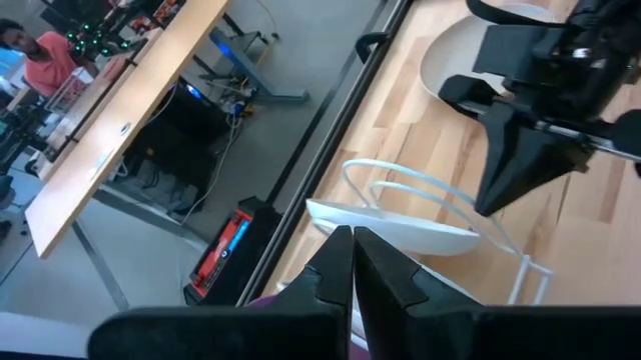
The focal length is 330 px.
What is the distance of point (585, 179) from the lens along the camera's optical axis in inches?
14.35

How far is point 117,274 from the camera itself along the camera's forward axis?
2.521 metres

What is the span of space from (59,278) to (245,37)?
2881 mm

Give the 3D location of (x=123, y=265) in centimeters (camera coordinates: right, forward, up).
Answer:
(-158.0, 254.4, -65.4)

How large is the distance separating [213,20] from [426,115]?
1572 mm

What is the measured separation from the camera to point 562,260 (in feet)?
1.115

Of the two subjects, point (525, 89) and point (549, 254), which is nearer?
point (525, 89)

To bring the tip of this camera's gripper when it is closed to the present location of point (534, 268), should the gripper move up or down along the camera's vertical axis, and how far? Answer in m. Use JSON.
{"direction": "down", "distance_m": 0.074}

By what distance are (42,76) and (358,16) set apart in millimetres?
2387

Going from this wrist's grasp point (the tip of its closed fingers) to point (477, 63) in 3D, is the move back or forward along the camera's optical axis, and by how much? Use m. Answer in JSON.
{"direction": "forward", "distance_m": 0.120}

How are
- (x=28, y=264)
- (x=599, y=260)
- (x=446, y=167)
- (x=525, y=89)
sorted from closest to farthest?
(x=525, y=89), (x=599, y=260), (x=446, y=167), (x=28, y=264)

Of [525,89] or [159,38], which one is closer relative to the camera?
[525,89]

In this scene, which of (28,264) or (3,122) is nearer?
(3,122)

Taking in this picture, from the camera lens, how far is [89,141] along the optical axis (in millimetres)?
1829

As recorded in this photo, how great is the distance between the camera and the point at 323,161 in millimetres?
598

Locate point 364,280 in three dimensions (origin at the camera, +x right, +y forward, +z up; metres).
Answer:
(0.011, 0.086, -0.026)

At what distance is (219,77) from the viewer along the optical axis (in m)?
2.958

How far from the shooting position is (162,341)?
0.035 metres

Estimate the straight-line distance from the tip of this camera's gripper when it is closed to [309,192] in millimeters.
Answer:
477

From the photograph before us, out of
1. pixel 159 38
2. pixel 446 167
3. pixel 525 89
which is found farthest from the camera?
pixel 159 38

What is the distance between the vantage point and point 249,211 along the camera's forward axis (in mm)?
1374

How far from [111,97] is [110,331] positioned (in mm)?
2450

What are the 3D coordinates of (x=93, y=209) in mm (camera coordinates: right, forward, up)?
(-2453, 3430, -284)

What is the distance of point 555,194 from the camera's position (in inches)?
14.70

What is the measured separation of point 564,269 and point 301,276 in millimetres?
376

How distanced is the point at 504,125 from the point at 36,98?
3.150 metres

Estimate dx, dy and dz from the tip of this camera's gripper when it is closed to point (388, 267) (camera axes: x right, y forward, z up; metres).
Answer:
(0.005, -0.035, 0.000)
